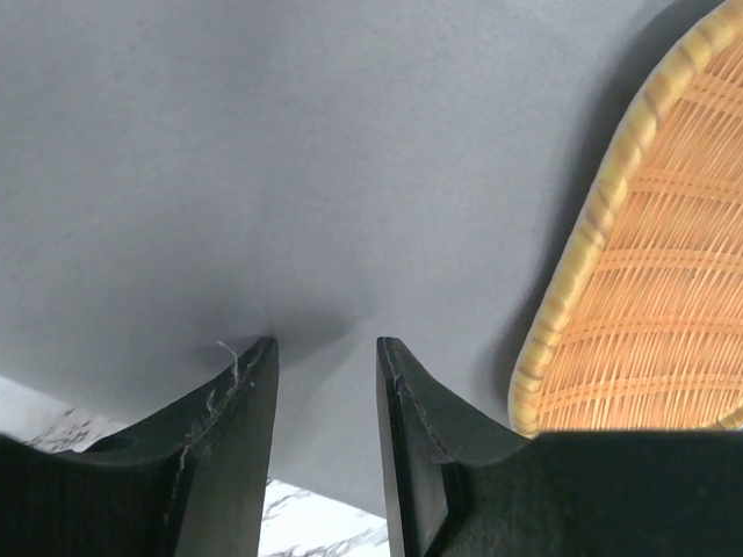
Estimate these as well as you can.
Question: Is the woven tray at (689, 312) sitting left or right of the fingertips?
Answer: right

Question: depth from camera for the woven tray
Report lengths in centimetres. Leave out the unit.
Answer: 23.4

